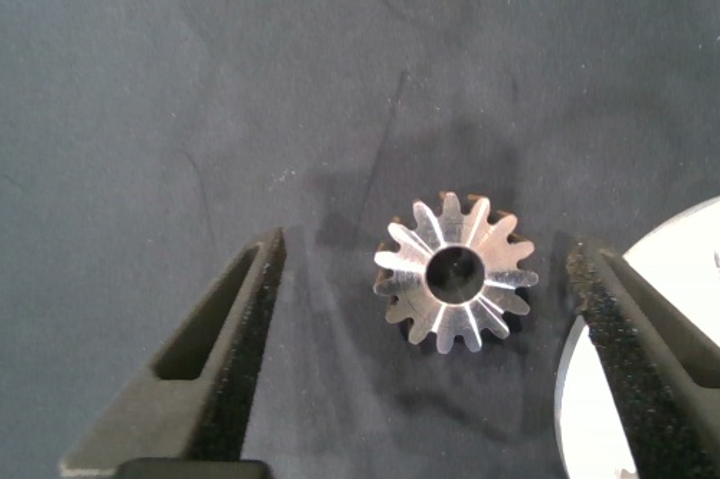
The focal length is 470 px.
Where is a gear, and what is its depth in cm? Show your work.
Position in the image: (450, 279)
Edges: (456, 197), (456, 335)
Size in pixels = 335 - 197 = 138 px
Real size ≈ 3.6 cm
Depth = focal length * real size / size in pixels = 470 * 3.6 / 138 = 12.3 cm
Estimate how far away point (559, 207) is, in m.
0.140
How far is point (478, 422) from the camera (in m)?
0.152
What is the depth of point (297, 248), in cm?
14.5
